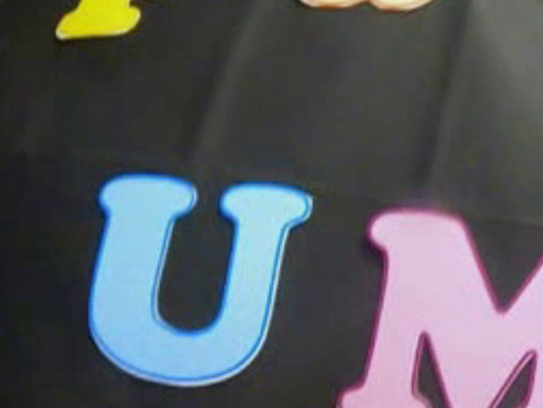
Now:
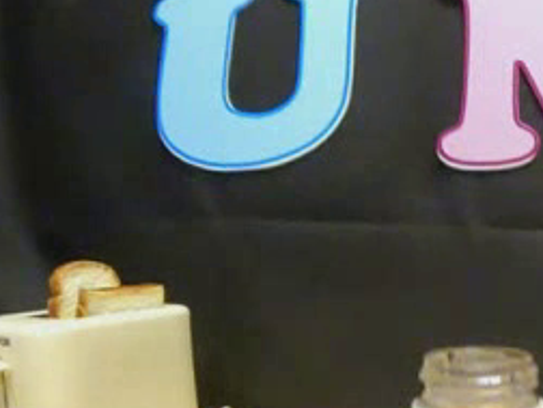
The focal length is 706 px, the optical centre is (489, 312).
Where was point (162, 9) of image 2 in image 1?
[108, 193]
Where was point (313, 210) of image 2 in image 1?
out of view
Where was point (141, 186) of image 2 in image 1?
[71, 356]
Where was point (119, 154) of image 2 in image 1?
[54, 321]
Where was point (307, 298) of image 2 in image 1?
out of view
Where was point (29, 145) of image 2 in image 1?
out of view
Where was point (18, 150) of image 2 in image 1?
out of view
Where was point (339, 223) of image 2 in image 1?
out of view
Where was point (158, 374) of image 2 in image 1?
out of view
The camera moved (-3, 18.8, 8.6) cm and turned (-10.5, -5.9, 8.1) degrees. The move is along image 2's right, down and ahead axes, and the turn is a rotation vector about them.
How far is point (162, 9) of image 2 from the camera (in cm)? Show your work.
In image 1: (108, 193)
Lens distortion: too large to triangulate
Depth: about 83.0 cm
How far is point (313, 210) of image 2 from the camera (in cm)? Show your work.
In image 1: out of view, so can't triangulate
Depth: about 79.2 cm
